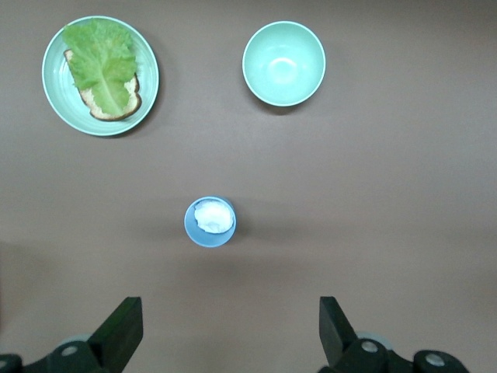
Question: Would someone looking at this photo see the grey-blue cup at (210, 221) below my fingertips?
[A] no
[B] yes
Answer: A

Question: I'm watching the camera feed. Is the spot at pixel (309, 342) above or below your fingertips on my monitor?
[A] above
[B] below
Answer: B

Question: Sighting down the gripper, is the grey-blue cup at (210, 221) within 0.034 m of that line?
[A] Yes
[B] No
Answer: B

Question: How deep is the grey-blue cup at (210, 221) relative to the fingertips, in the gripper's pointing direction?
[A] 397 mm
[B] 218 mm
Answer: A

